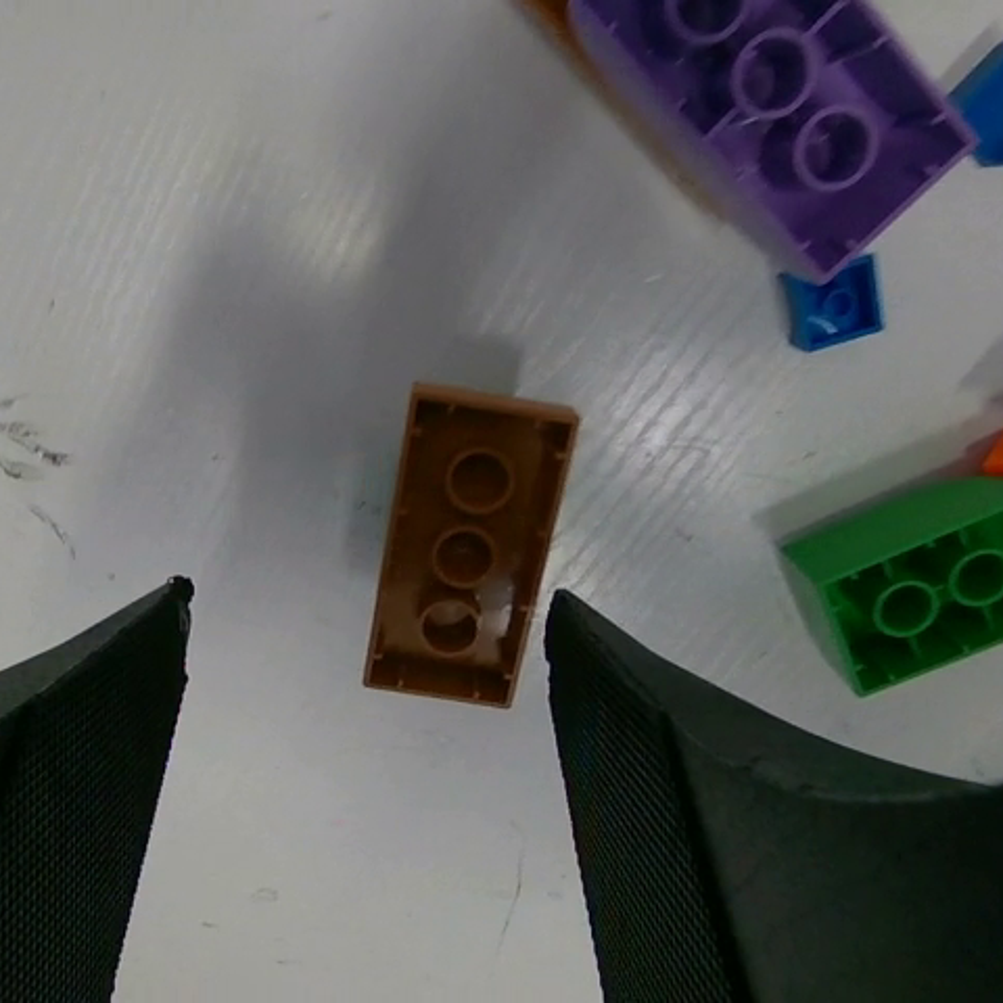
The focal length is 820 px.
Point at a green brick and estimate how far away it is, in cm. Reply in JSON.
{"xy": [945, 573], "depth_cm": 16.9}
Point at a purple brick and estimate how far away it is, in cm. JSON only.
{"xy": [797, 105], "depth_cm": 12.9}
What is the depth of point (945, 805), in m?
0.042
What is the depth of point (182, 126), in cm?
16.4
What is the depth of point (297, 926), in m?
0.238
